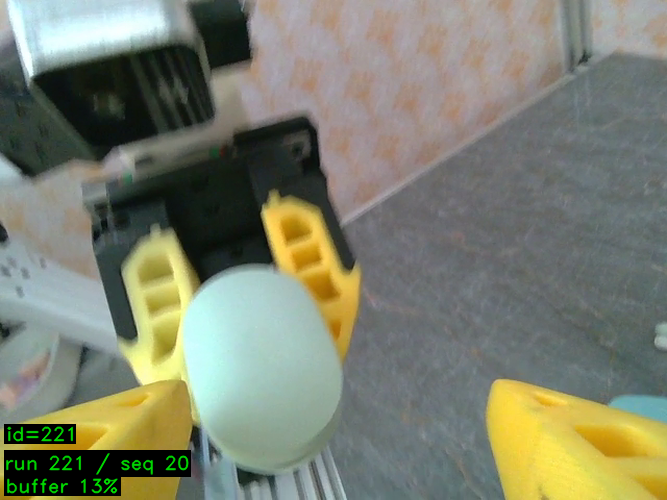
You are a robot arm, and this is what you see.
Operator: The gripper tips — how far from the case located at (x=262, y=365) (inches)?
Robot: 1.0 in.
